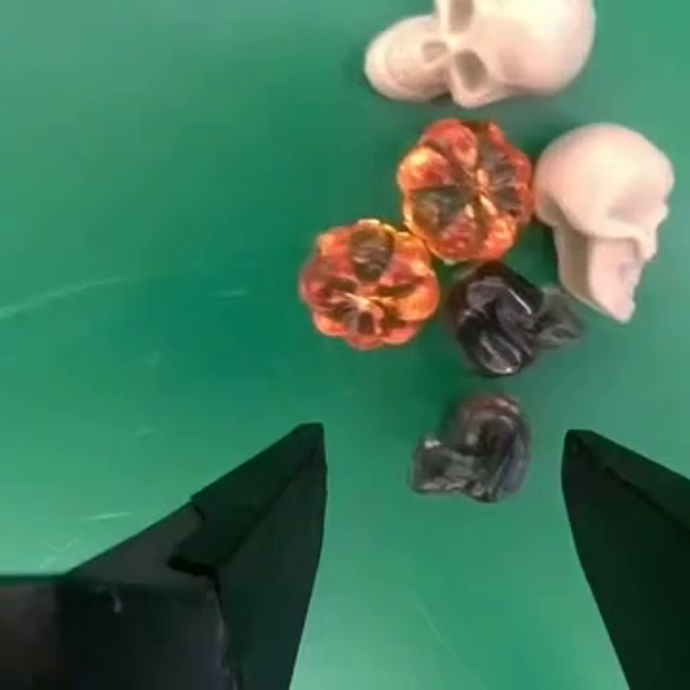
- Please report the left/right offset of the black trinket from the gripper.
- Right: 4 millimeters
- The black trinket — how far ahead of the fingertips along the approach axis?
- Approximately 5 millimeters
